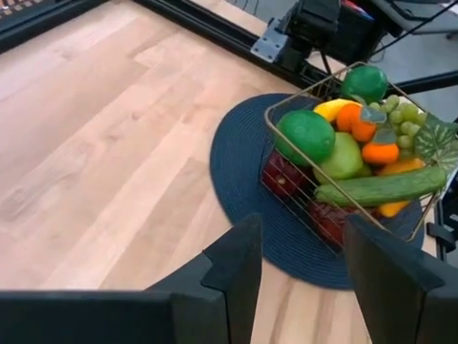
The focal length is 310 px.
How long is a straight line from the fingertips to the cucumber @ 385,186 in centimetres? Just the number. 28.2
